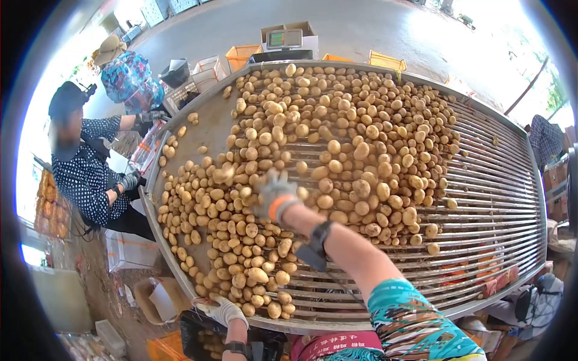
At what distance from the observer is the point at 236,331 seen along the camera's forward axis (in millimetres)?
339

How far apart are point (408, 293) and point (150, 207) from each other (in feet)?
2.805

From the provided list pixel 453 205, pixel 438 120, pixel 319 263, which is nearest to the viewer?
pixel 319 263

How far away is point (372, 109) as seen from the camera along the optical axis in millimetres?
585

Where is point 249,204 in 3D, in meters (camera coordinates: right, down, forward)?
(-0.141, 0.038, 0.516)

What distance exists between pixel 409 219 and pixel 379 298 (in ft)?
1.073

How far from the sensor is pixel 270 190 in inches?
18.69

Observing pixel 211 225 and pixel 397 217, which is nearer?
pixel 397 217

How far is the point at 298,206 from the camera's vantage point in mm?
408

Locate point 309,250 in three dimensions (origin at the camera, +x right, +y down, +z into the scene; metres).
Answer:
(0.021, 0.116, 0.352)

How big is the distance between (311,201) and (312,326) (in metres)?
0.357

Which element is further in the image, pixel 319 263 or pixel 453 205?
pixel 453 205

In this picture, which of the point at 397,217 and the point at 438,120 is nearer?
the point at 397,217

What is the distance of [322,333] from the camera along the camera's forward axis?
1.266 ft

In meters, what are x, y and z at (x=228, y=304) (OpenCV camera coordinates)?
(-0.194, 0.311, 0.413)

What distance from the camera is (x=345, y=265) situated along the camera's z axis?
11.96 inches

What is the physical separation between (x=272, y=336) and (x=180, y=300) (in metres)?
0.842

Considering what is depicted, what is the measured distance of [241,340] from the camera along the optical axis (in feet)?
1.048

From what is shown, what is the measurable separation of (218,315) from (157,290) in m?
1.191

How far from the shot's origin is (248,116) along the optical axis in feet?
2.168

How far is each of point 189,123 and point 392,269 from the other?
904mm

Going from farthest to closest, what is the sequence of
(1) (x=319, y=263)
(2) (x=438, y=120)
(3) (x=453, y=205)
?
1. (2) (x=438, y=120)
2. (3) (x=453, y=205)
3. (1) (x=319, y=263)

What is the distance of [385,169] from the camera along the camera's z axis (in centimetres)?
49.1
